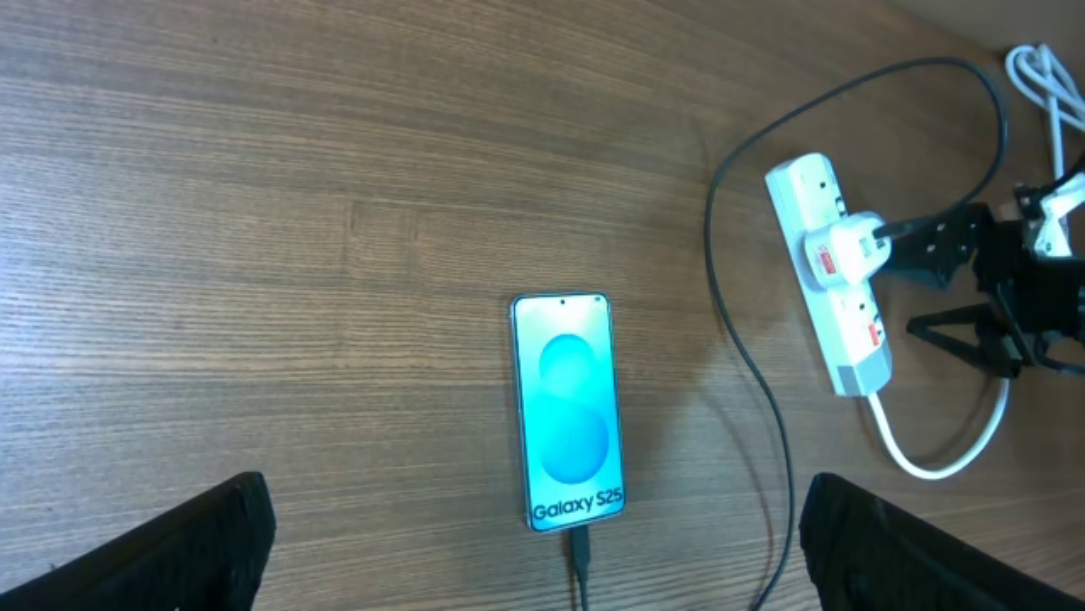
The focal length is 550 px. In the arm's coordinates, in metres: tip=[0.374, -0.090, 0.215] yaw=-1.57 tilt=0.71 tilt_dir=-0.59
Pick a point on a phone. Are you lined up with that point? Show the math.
Phone: pixel (563, 338)
Where the gripper would land, going straight down: (363, 408)
Gap right in the picture: about 0.121 m
Gap up in the picture: about 0.042 m
Picture right, in the arm's axes = (cos(yaw), sin(yaw)) = (cos(-1.57), sin(-1.57)) = (0.001, -1.000)
Picture up, in the arm's axes = (-sin(yaw), cos(yaw)) = (1.000, 0.001)
Move = gap right * picture right + gap up * picture up = 0.121 * (0.001, -1.000) + 0.042 * (1.000, 0.001) = (0.042, -0.121) m
Goal = tip + move = (0.374, -0.090) + (0.042, -0.121) = (0.416, -0.211) m
Length of the move = sqrt(0.042^2 + (-0.121)^2) = 0.128 m
Lined up (within 0.02 m)? 0.128 >= 0.02, so no
